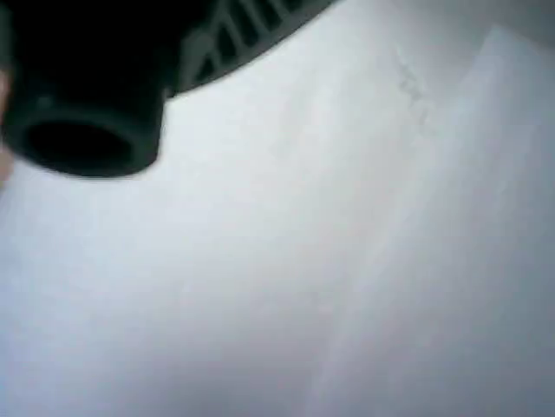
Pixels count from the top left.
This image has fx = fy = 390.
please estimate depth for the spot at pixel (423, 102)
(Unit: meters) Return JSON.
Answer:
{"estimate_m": 0.23}
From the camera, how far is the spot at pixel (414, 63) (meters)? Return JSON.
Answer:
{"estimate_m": 0.23}
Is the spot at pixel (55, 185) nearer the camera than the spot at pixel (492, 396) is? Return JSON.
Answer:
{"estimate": true}
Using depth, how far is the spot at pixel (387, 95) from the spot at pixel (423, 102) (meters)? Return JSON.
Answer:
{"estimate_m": 0.02}
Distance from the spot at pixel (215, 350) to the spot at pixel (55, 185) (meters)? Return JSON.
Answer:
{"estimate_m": 0.12}
